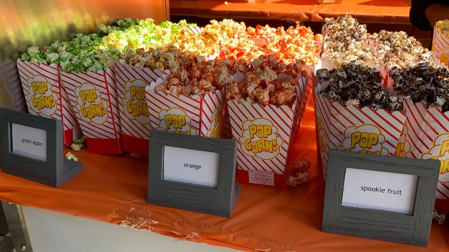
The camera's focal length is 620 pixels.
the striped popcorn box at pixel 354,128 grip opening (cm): 12
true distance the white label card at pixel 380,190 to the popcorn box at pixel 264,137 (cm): 19
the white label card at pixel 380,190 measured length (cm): 10
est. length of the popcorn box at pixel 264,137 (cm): 17
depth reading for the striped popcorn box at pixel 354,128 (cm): 88
